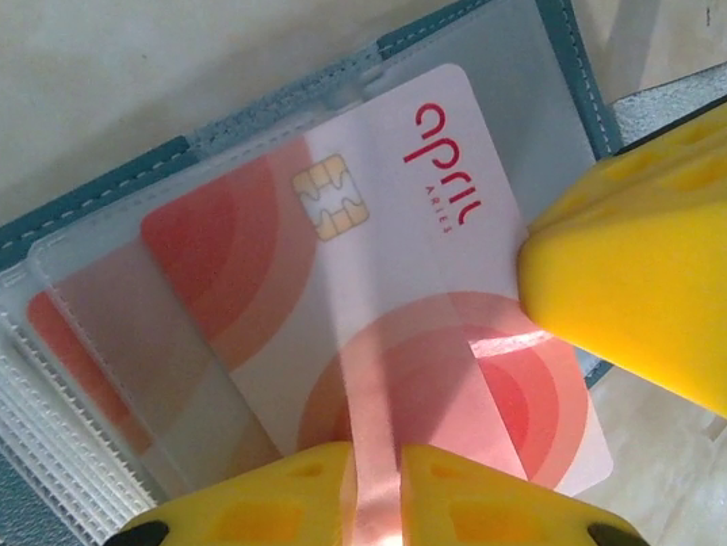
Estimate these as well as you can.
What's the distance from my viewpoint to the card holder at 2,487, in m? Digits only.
0.077
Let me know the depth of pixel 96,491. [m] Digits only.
0.081
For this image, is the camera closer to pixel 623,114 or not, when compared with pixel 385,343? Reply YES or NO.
NO
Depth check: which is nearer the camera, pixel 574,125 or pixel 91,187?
pixel 91,187
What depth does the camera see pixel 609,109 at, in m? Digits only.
0.152
